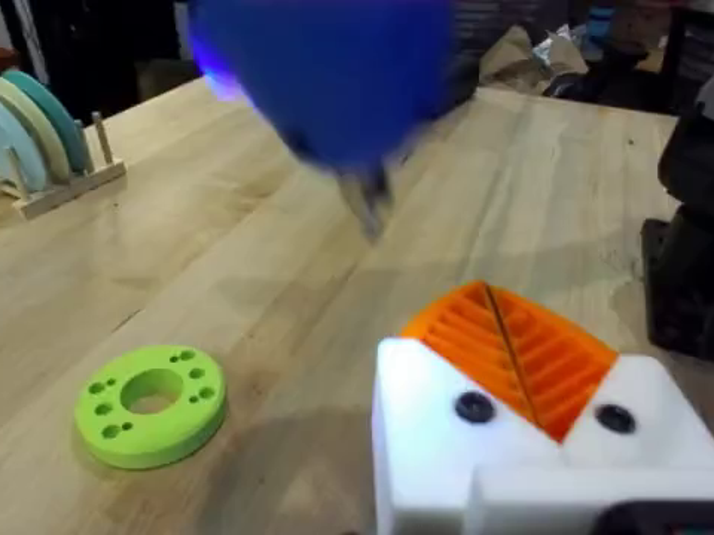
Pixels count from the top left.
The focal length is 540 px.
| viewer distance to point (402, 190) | 0.616 m |
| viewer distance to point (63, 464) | 0.317 m |
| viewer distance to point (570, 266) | 0.504 m |
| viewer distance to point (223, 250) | 0.507 m |
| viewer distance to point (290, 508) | 0.300 m |
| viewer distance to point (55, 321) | 0.418 m |
